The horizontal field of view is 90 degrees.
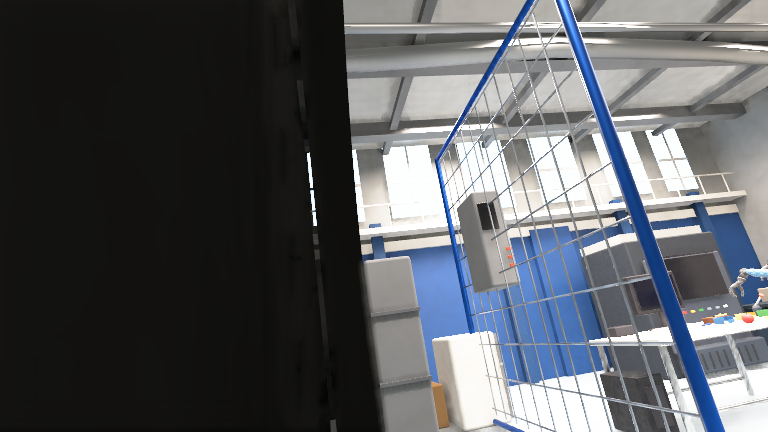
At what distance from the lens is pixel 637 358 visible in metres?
5.466

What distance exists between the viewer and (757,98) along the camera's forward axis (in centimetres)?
747.0

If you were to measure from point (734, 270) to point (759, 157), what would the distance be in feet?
7.364

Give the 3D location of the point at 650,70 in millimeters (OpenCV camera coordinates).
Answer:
(4162, -2273, 6061)

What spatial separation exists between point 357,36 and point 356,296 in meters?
5.070

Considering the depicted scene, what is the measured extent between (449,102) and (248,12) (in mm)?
5938

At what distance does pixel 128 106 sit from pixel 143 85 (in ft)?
0.081

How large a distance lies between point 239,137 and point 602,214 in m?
8.442

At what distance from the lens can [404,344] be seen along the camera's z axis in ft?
8.614

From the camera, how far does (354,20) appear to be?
4.375m

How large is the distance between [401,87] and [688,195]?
662.6 cm

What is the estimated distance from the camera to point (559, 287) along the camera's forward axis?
6909 mm

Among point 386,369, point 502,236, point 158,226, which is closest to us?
point 158,226

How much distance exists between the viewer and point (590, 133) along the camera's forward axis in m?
8.154

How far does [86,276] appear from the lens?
13.1 cm

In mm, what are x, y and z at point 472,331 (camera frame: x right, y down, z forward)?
(1021, 1333, 4477)

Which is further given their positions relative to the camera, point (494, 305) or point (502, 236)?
point (494, 305)

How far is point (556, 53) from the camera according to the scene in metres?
4.937

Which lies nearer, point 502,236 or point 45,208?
point 45,208

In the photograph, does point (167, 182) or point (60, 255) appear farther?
point (167, 182)

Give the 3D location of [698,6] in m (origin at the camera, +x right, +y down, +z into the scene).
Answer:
(4.026, -2.682, 4.968)

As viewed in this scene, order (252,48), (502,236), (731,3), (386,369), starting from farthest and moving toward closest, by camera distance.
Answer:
(731,3), (502,236), (386,369), (252,48)

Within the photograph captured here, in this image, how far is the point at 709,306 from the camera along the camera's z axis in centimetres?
526.9
